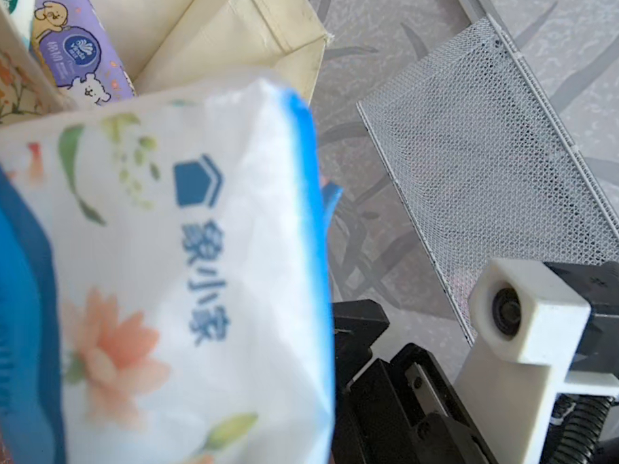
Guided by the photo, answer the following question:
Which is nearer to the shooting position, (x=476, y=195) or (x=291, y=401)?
(x=291, y=401)

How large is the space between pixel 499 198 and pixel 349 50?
1.024ft

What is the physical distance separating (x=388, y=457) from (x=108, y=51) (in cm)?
29.8

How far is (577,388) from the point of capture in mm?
211

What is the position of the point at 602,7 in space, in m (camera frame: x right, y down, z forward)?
(0.338, -0.259, 0.666)

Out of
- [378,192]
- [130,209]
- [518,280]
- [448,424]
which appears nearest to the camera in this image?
[130,209]

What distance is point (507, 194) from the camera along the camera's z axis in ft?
2.36

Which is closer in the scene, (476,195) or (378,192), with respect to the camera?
(476,195)

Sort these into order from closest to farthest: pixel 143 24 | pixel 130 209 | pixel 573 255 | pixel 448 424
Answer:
pixel 130 209 → pixel 448 424 → pixel 143 24 → pixel 573 255

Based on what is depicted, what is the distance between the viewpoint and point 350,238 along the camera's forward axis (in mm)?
826

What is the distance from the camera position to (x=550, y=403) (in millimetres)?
211

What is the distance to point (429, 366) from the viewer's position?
10.83 inches

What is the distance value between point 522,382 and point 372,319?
7.4 centimetres

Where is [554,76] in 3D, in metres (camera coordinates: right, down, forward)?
(0.298, -0.191, 0.693)

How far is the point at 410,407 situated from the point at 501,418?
50 mm

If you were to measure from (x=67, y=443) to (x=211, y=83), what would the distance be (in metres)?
0.05

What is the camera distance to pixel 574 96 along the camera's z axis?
0.69 m

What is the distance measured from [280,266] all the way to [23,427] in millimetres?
40

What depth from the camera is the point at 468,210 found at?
2.439ft

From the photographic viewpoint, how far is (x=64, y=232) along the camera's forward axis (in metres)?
0.05

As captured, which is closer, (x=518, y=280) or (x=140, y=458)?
(x=140, y=458)

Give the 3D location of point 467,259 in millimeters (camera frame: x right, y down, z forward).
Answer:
(210, 35, 744)

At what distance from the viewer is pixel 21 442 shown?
0.180 feet
